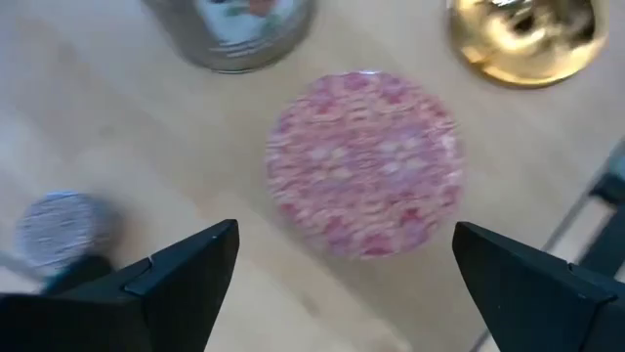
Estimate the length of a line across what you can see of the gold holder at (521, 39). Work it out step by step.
Actual size: about 6.9 cm
Edges: (452, 44), (604, 44)
Size in pixels = 604 - 452 = 152 px
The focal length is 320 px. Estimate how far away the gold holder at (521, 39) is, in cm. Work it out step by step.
Depth = focal length * actual size / size in pixels = 320 * 6.9 / 152 = 14.5 cm
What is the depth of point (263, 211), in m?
0.284
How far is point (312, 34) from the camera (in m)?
0.153
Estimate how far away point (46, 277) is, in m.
0.249
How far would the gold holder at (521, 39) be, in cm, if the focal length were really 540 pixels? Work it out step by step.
Depth = focal length * actual size / size in pixels = 540 * 6.9 / 152 = 24.5 cm
